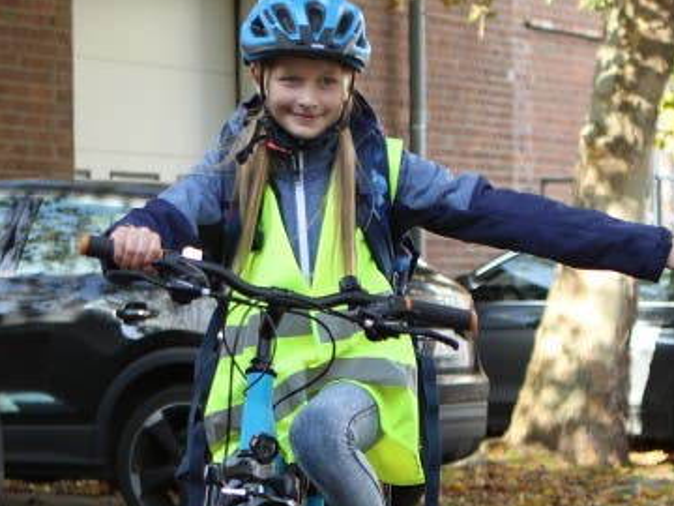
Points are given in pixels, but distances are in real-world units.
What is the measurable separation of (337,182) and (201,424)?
0.50m

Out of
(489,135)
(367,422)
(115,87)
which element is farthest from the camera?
(489,135)

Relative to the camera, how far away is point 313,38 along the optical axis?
14.2 ft

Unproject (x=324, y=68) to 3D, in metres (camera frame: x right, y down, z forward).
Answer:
(-0.02, -0.33, 4.42)

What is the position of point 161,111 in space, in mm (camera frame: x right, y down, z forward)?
(-1186, -959, 16604)

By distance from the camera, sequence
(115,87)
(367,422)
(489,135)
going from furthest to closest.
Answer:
(489,135), (115,87), (367,422)

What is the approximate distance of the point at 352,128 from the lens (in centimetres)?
457

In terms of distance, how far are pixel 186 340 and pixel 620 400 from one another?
13.6 ft

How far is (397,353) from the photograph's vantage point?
4258mm

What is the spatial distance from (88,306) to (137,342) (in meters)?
0.28

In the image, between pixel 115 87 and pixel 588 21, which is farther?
pixel 588 21

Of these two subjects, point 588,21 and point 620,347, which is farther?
point 588,21

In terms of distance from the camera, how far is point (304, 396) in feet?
13.8

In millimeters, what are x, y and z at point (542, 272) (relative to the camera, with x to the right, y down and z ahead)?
(1249, 120, 14798)

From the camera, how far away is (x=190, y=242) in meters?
4.39

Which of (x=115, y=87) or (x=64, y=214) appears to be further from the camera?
(x=115, y=87)

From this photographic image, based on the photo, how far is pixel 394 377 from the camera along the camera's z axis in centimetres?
424

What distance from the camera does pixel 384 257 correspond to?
178 inches

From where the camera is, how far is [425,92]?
19286 mm

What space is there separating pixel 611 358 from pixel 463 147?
6877 mm

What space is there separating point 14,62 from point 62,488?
3.36 meters

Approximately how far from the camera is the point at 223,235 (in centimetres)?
444

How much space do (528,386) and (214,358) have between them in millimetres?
9265
